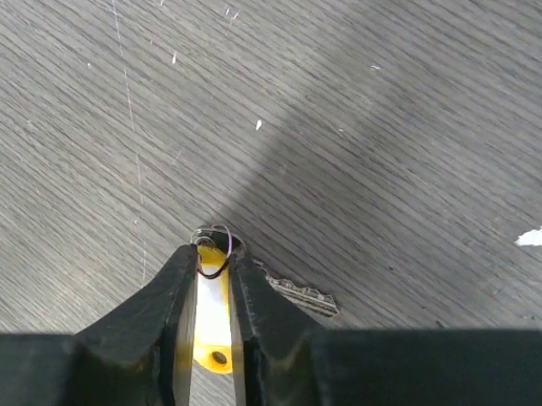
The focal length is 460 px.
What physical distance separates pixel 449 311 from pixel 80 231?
0.429 ft

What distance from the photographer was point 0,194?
0.575ft

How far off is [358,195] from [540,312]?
0.190 ft

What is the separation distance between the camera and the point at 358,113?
0.434 feet

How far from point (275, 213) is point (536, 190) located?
71 millimetres

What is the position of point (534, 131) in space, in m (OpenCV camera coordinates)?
(0.066, -0.018, 0.122)

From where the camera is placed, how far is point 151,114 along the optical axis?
0.489 feet

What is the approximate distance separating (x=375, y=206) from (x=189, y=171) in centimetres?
6.0

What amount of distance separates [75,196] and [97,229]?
0.049 ft

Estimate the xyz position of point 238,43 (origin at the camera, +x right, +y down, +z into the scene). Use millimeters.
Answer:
(-10, -48, 136)

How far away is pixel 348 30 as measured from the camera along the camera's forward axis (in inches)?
5.02

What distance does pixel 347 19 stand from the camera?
0.127 m

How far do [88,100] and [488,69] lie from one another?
123mm

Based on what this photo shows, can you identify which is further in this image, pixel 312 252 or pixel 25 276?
pixel 25 276

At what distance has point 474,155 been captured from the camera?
127 mm

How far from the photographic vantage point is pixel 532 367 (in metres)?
0.036

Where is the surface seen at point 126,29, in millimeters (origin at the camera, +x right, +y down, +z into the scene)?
(-47, -57, 144)

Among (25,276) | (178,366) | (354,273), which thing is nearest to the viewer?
(178,366)

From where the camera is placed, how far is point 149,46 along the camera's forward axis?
0.143 metres

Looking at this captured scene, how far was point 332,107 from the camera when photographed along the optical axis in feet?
0.438

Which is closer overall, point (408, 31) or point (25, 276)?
point (408, 31)

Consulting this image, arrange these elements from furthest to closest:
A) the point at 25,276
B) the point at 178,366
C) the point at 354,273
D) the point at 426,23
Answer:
the point at 25,276
the point at 354,273
the point at 426,23
the point at 178,366
